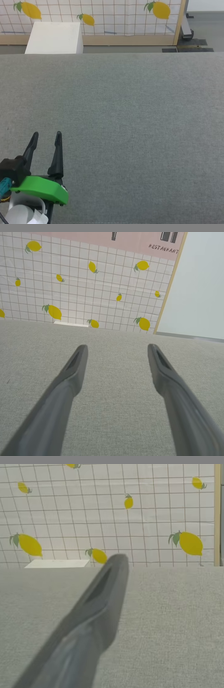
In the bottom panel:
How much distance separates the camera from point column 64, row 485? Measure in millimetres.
about 1007 mm

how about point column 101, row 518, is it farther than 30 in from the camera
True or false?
true

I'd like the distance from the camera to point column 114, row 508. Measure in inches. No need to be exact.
about 39 in

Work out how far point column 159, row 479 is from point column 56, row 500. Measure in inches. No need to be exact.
about 14 in

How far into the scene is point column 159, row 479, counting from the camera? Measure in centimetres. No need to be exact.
about 91 cm

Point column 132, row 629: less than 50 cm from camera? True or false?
true

